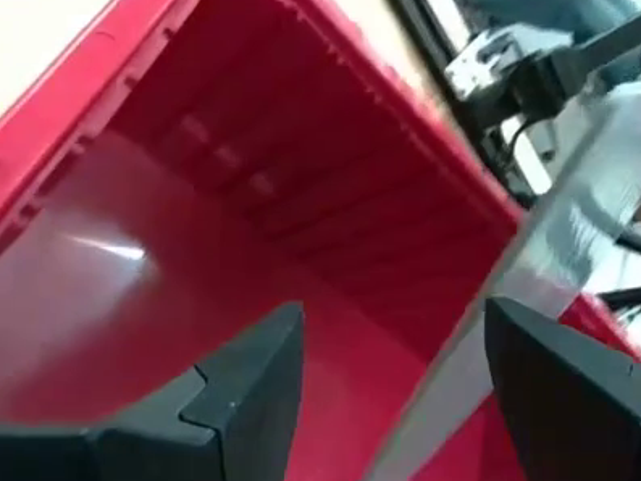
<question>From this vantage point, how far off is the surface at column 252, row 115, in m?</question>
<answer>0.33</answer>
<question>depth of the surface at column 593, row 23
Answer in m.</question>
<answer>2.09</answer>
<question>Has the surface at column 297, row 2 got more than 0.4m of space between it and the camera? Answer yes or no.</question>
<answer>no</answer>
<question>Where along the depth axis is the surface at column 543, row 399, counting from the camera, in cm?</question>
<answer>8</answer>
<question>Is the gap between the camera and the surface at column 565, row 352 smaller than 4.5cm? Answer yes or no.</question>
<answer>no</answer>
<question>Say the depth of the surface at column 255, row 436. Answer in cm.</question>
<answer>7</answer>
